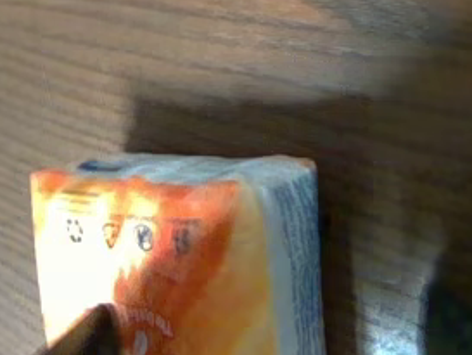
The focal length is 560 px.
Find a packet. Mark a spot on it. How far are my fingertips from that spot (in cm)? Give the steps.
Where the fingertips would meet: at (256, 344), depth ≈ 9.5 cm
Packet: at (177, 236), depth ≈ 8.7 cm
Ahead = object depth - fingertip depth = 8.7 - 9.5 = -0.8 cm
Right of the fingertips ≈ -1.2 cm
Down from the fingertips ≈ -2.0 cm
Distance = sqrt(ahead^2 + right^2 + down^2) = sqrt((-0.8)^2 + (-1.2)^2 + (-2.0)^2) = 2.5 cm
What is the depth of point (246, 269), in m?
0.085
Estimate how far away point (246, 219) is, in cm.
8.4
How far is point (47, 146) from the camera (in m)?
0.144
